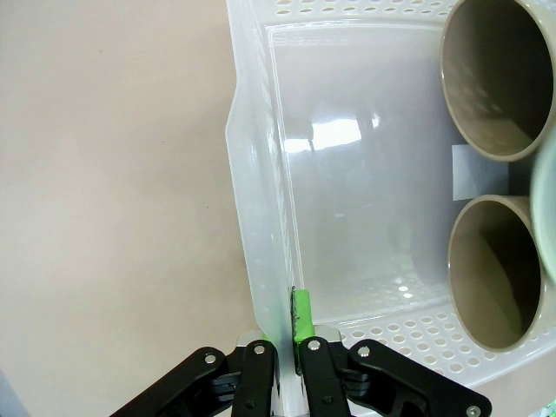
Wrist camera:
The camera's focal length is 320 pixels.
Estimate how far from the lens the basket at 347,173 is.

0.190 m

What's the camera depth reading for the spot at 407,337?

0.177 m

how far away is the spot at 83,103 from the camera in this shot

0.191 m

How far is the spot at 408,212 from where the picture was taken?

0.193 m

What's the distance from my viewpoint to the spot at 168,312?

0.224 m

Please give distance of the basket at 347,173 from the spot at 199,98.

0.105 m

